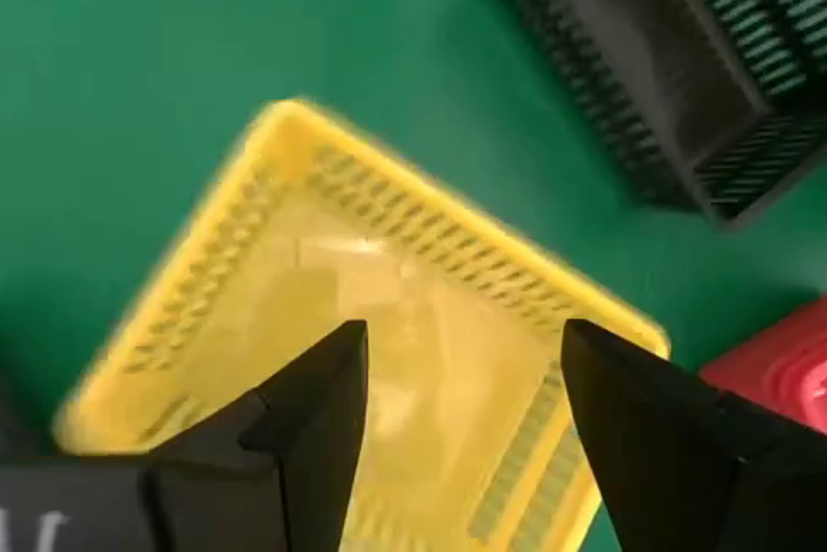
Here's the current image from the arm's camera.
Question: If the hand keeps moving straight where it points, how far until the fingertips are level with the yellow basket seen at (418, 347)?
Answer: 9.4 centimeters.

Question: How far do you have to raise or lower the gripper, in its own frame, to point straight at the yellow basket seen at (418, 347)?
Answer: Down: 5.7 centimeters.

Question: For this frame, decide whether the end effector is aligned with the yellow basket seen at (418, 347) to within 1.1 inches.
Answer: No.

